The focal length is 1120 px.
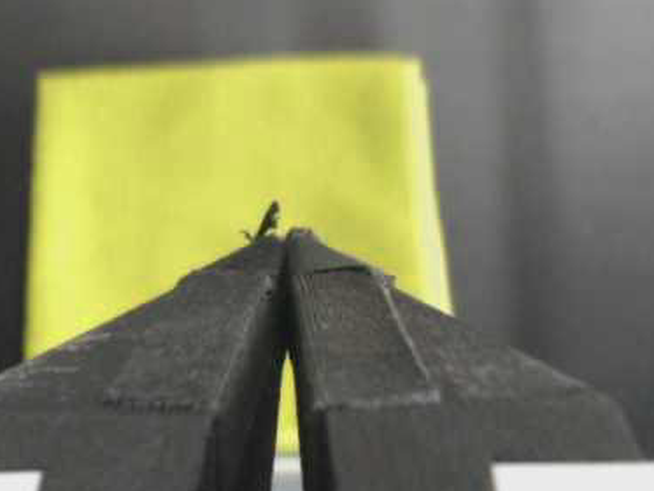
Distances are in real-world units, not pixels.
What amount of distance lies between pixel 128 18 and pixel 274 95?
0.235ft

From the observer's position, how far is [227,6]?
0.440 metres

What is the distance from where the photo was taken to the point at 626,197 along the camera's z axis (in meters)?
0.416

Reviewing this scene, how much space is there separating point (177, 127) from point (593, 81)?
0.160 meters

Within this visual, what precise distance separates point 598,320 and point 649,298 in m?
0.021

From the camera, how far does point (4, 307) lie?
1.289ft

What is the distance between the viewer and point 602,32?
0.435m

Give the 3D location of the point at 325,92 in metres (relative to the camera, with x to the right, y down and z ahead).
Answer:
(-0.001, -0.057, 0.414)

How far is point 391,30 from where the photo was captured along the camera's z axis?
43.8cm

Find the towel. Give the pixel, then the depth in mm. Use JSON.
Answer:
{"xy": [155, 167], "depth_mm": 401}

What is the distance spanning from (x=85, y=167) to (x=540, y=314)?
17.2 centimetres

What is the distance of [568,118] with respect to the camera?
0.426 meters

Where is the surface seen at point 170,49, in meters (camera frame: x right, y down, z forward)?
(-0.061, -0.076, 0.433)

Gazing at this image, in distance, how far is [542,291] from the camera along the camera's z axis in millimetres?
404

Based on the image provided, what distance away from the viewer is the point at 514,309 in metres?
0.402
